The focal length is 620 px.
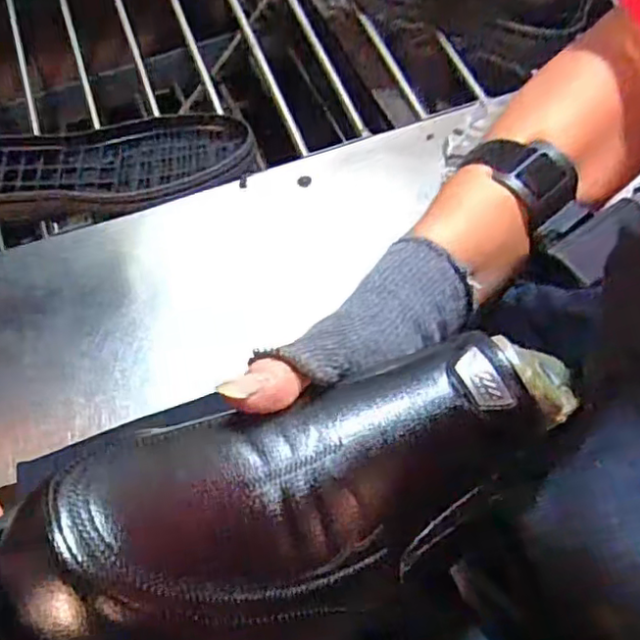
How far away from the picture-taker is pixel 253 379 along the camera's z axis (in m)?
0.244

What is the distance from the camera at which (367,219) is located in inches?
22.98

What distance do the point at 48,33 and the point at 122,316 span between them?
1.777ft

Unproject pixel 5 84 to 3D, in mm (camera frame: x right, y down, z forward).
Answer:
(-458, -338, 877)

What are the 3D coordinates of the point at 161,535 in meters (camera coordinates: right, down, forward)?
(-0.053, 0.072, 0.193)

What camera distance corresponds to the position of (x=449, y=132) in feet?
2.015

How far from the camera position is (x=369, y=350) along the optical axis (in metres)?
0.302

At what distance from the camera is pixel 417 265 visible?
34.6cm

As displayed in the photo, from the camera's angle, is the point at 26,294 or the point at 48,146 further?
the point at 48,146

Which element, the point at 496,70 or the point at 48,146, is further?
the point at 496,70

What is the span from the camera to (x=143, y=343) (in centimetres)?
50.3

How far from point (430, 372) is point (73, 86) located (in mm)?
880

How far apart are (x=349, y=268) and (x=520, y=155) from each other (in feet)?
0.683

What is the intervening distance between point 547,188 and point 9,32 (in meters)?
0.759

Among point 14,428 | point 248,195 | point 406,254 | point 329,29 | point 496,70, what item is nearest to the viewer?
point 406,254

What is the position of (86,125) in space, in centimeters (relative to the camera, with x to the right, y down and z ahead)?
(-38.2, -31.1, 99.7)

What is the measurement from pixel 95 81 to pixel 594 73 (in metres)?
0.783

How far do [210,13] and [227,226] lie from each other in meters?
0.528

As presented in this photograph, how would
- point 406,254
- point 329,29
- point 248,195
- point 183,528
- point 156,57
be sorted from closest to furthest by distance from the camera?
point 183,528, point 406,254, point 248,195, point 329,29, point 156,57

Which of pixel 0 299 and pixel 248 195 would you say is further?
pixel 248 195

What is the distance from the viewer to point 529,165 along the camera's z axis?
37.9 cm

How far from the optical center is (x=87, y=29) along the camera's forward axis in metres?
0.878

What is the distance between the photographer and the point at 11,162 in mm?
594
